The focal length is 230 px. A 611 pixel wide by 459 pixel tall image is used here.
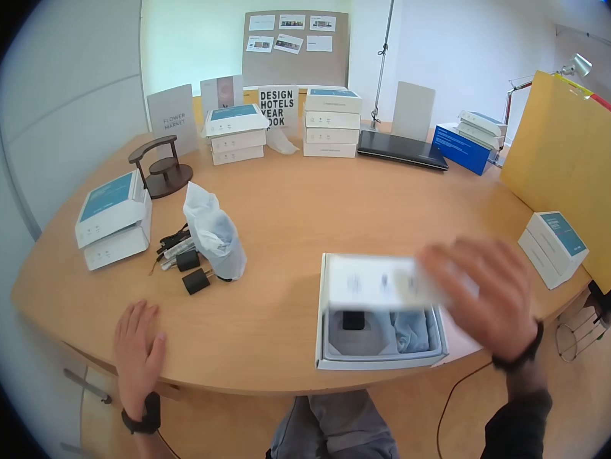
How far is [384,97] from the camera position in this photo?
253.8 cm

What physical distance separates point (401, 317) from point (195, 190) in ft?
1.222

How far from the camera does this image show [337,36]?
1.863m

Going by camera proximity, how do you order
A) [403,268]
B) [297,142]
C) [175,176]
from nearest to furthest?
[403,268]
[175,176]
[297,142]

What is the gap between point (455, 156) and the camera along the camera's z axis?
0.789m

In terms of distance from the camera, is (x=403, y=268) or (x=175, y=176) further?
(x=175, y=176)

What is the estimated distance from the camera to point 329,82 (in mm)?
2183

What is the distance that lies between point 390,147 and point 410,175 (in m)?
0.414

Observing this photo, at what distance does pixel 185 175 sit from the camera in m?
0.662

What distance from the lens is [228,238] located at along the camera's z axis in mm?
331

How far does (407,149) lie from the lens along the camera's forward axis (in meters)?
0.983

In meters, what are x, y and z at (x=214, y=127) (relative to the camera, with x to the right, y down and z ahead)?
(-0.273, -0.294, 0.604)

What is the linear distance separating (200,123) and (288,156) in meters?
0.389

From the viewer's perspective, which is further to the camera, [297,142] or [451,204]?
[297,142]

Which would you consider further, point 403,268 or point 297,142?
point 297,142

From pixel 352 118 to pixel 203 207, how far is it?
1.767 feet

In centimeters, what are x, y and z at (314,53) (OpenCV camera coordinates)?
(6.8, -191.2, 203.1)

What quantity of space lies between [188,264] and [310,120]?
0.541 metres

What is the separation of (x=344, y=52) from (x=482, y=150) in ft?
6.900

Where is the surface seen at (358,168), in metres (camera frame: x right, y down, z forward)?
(0.166, -0.190, 0.705)

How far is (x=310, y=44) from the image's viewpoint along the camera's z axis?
6.396 ft

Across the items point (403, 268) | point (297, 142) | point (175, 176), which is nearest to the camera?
point (403, 268)

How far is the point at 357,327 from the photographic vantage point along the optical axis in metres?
0.308
